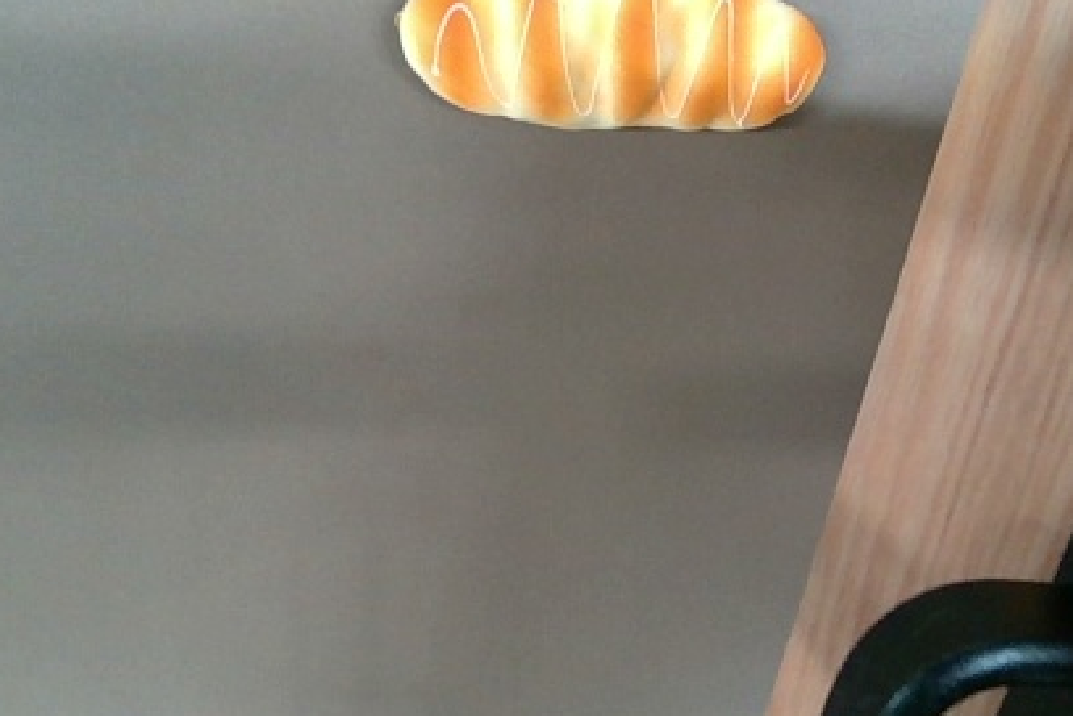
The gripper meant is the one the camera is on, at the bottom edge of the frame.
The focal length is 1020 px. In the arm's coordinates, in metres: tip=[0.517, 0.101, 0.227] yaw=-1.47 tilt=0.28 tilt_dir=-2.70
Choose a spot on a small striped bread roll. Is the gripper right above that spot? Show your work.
Small striped bread roll: at (600, 25)
Where the gripper would land: (514, 274)
Gap right in the picture ≈ 0.029 m
Gap up in the picture ≈ 0.088 m
Picture right, in the arm's axes = (cos(yaw), sin(yaw)) = (cos(-1.47), sin(-1.47)) = (0.101, -0.995)
Picture up, in the arm's axes = (-sin(yaw), cos(yaw)) = (0.995, 0.101)
Move = gap right × picture right + gap up × picture up = 0.029 × (0.101, -0.995) + 0.088 × (0.995, 0.101) = (0.090, -0.020) m
New position = tip + move = (0.517, 0.101) + (0.090, -0.020) = (0.607, 0.081) m
Length of the move = √(0.090² + (-0.020)²) = 0.092 m
Lined up (within 0.02 m)? 0.092 ≥ 0.02, so no
